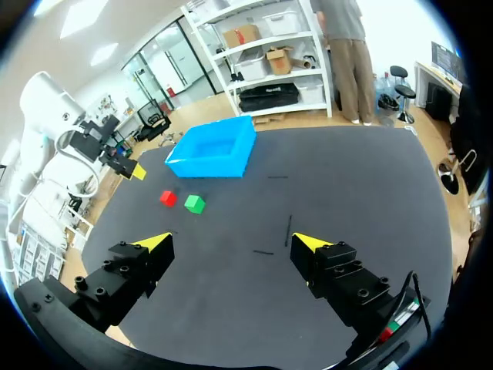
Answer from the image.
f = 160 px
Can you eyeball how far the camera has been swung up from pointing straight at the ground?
Roughly 43 degrees
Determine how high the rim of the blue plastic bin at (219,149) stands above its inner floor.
Roughly 7.0 centimeters
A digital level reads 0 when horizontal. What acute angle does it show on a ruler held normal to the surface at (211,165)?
Roughly 3 degrees
